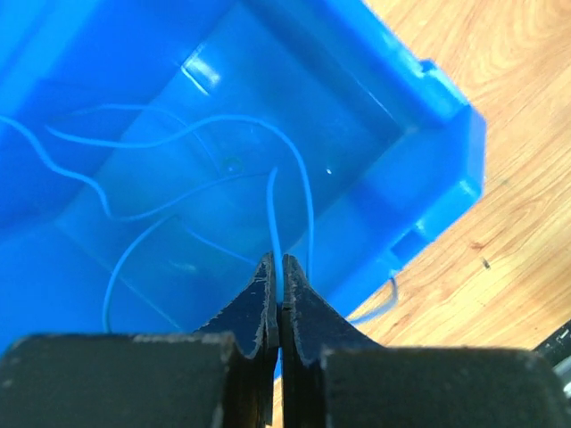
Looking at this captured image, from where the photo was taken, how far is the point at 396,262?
0.143 meters

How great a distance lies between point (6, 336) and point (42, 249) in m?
0.072

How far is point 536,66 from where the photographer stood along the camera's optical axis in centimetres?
22.8

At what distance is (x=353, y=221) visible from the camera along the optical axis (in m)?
0.192

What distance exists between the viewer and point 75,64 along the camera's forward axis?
141 millimetres

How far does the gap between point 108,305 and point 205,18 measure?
179 mm

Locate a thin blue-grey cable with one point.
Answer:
(271, 210)

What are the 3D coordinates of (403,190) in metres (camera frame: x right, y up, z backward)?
(0.052, 0.010, -0.169)

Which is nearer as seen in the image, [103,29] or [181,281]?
[103,29]

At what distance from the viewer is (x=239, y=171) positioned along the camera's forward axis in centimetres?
24.7

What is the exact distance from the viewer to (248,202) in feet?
0.825

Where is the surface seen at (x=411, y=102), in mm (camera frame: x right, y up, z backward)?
(63, 56, -192)

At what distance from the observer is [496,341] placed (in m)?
0.273

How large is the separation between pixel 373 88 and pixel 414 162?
0.211 ft

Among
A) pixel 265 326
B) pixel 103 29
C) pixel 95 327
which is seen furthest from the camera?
pixel 95 327

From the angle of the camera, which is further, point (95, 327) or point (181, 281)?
point (181, 281)

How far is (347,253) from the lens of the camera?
167mm

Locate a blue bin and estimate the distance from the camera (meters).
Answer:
(434,89), 0.181 meters

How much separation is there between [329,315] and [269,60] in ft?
0.600
